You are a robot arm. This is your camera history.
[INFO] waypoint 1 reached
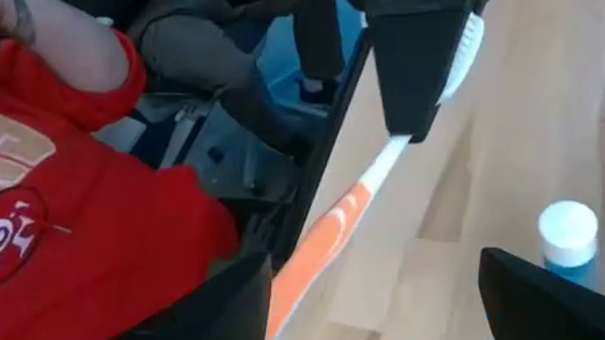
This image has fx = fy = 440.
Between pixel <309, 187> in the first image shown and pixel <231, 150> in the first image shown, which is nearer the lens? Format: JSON {"answer": "pixel <309, 187> in the first image shown"}
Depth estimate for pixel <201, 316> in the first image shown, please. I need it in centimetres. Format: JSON {"answer_cm": 7.1}
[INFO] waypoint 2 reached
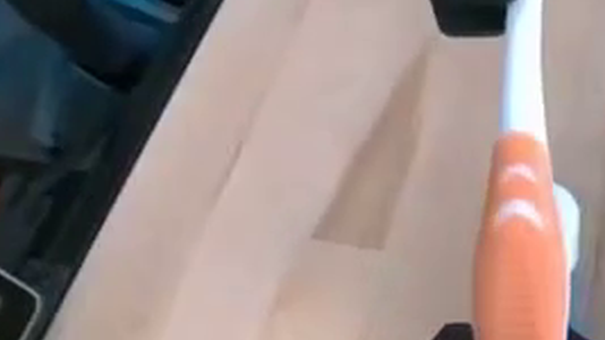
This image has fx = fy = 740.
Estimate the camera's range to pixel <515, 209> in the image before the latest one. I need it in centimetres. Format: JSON {"answer_cm": 27.9}
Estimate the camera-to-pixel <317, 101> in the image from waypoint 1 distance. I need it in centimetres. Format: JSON {"answer_cm": 162.1}
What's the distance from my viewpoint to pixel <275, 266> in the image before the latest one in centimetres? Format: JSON {"answer_cm": 35.5}
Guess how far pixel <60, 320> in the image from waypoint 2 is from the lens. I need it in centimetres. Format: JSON {"answer_cm": 32.8}
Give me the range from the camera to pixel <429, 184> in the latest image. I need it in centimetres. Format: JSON {"answer_cm": 30.6}
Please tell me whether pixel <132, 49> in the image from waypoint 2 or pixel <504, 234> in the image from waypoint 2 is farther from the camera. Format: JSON {"answer": "pixel <132, 49> in the image from waypoint 2"}
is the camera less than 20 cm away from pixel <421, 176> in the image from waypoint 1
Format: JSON {"answer": false}
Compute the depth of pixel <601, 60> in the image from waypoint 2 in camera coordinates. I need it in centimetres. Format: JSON {"answer_cm": 31.4}
